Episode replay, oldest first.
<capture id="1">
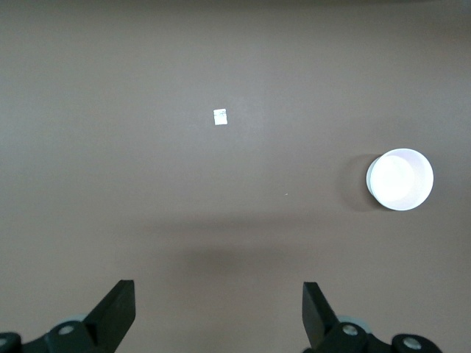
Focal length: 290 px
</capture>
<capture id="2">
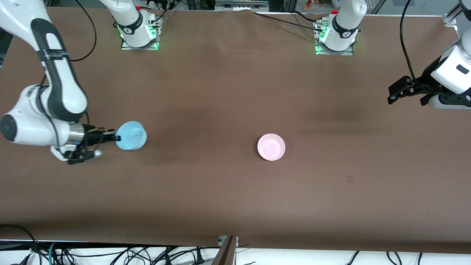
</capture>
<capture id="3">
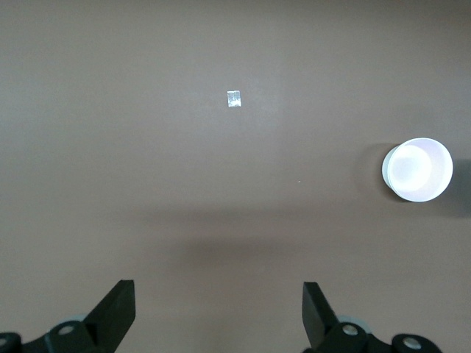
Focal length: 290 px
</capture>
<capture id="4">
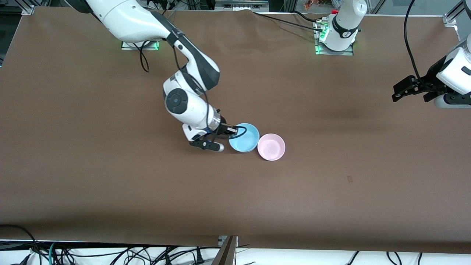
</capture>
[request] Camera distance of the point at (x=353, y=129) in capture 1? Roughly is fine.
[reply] 58 centimetres
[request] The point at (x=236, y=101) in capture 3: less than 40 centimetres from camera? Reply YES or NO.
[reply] NO
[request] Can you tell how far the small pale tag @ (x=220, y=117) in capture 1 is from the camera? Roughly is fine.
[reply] 57 centimetres
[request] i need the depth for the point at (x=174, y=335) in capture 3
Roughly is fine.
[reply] 60 centimetres
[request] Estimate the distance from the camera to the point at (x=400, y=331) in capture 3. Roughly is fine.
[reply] 61 centimetres
